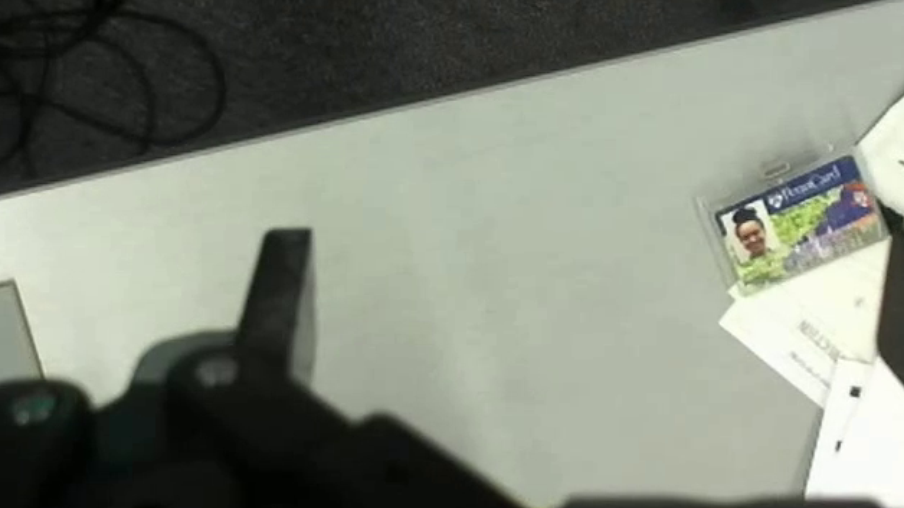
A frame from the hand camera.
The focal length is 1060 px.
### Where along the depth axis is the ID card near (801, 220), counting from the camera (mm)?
606 millimetres

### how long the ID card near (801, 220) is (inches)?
3.4 inches

